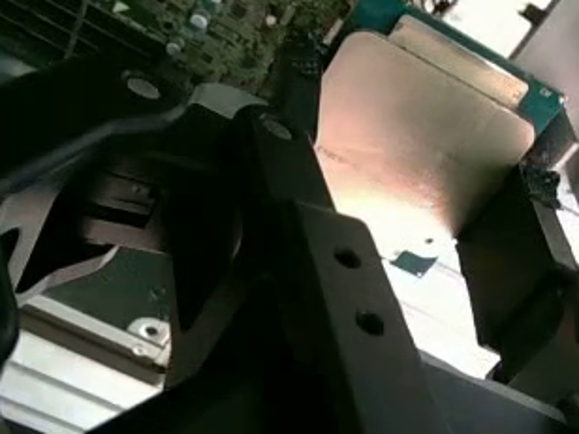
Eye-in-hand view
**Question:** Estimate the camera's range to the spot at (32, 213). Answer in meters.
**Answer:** 0.091

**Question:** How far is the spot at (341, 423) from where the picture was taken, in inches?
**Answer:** 2.6

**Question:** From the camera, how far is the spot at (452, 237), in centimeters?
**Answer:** 15.3

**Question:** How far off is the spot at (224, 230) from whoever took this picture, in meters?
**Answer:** 0.104

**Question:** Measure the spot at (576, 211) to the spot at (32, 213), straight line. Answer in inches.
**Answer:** 15.5

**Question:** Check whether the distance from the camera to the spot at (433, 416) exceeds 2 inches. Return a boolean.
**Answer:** true

